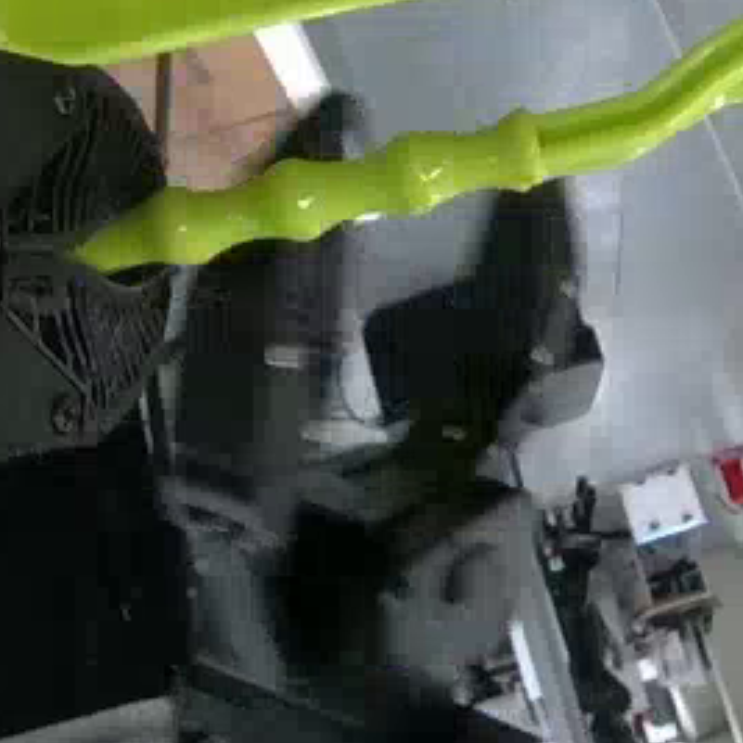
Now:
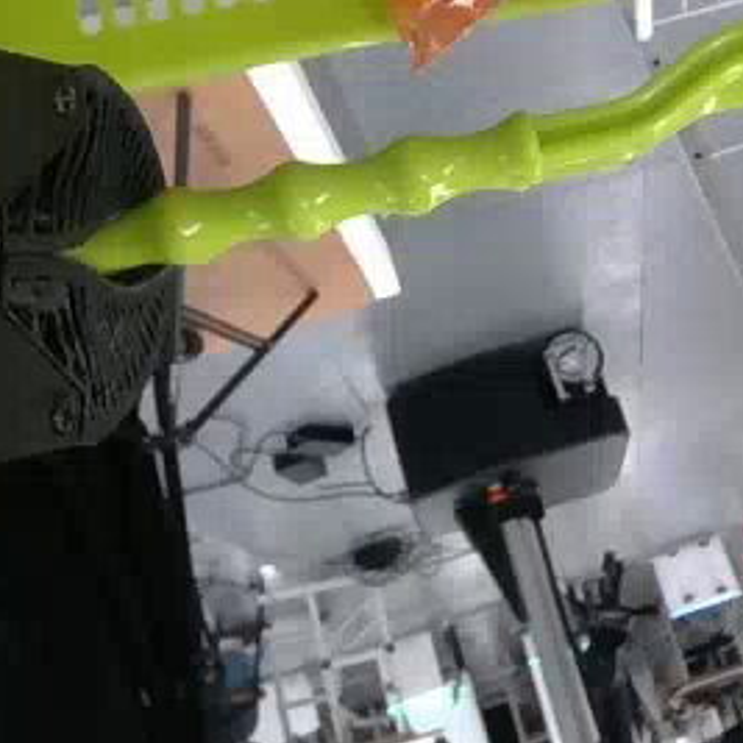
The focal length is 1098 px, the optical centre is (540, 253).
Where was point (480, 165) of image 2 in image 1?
moved
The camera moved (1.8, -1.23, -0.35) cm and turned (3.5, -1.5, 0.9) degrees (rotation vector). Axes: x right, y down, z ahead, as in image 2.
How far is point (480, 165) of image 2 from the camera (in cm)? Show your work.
Same point in image 1: it moved, so can't triangulate
Depth by eye ~ 18.7 cm
